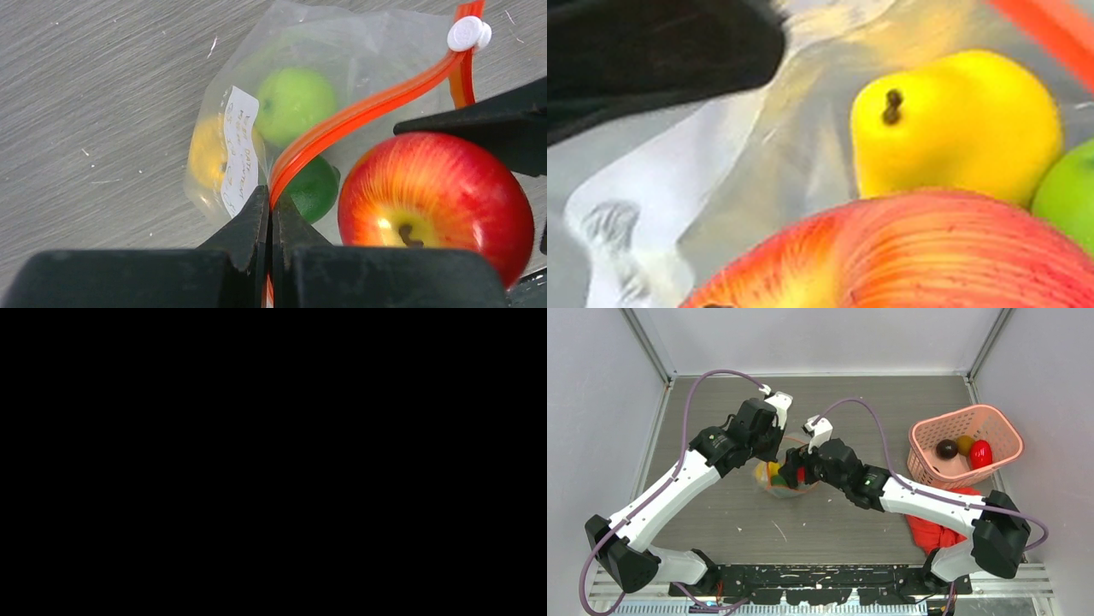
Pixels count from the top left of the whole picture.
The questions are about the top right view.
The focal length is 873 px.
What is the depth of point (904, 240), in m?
0.113
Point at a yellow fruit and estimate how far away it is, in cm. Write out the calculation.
Location: (955, 124)
Edges: (851, 120), (1061, 129)
Apparent span = √((1061 − 851)² + (129 − 120)²) = 210 px
Real span ≈ 7.4 cm
Distance = focal length × real span / apparent span = 873 × 7.4 / 210 = 30.8 cm
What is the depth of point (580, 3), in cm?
10.8
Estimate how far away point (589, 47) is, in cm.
11.5
